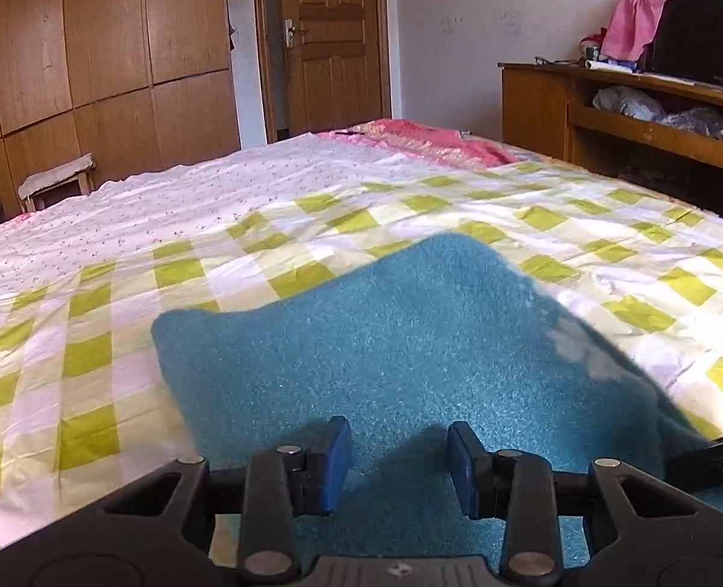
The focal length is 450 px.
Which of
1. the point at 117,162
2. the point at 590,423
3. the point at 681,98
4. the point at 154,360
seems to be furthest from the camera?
the point at 117,162

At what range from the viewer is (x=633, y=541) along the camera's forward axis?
54mm

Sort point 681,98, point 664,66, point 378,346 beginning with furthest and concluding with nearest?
point 664,66, point 681,98, point 378,346

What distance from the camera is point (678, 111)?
963mm

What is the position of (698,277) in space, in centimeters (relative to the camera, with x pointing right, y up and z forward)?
(36.5, 2.5, 39.0)

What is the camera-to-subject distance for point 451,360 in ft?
0.614

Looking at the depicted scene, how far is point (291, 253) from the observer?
0.478m

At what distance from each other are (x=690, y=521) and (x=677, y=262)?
48.3 centimetres

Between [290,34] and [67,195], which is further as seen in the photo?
[290,34]

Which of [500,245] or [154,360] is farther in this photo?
[500,245]

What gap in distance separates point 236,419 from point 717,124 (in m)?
1.240

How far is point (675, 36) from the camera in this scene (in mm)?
1078

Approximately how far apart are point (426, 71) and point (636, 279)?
2731 millimetres

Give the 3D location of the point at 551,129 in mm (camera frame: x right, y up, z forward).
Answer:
(637, 576, 1372)

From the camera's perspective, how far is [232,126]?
7.196 feet

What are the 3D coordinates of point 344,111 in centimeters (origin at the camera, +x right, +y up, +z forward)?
(-13.6, 127.4, 295.9)

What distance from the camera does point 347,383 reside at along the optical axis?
0.599ft

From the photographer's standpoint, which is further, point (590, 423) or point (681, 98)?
point (681, 98)

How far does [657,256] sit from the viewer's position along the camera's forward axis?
0.441 m

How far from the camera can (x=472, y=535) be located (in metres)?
0.126

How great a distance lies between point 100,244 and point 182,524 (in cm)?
70.3

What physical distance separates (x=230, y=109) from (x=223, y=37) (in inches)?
15.56

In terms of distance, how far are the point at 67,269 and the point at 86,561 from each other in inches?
25.54
